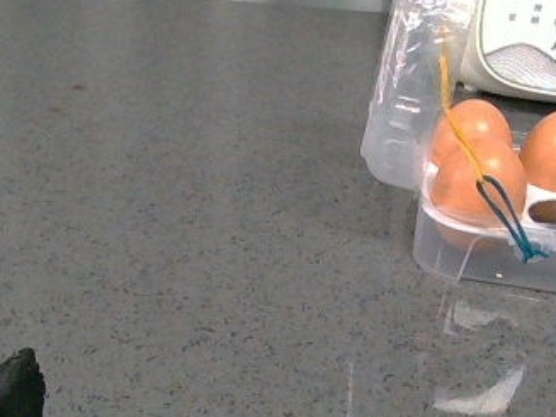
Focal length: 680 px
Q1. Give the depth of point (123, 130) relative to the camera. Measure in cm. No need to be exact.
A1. 45

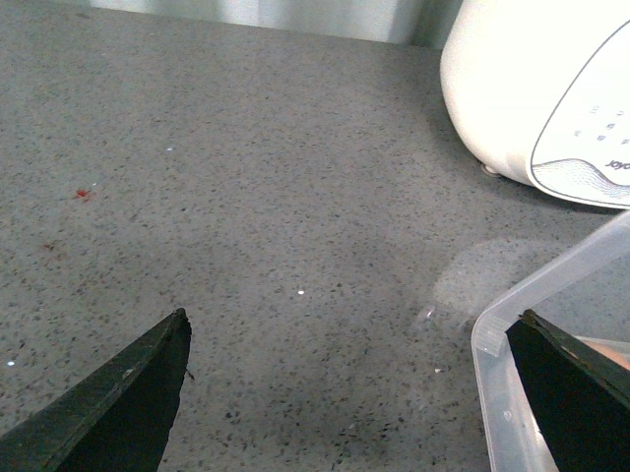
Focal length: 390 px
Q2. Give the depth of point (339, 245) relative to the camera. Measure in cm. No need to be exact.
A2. 25

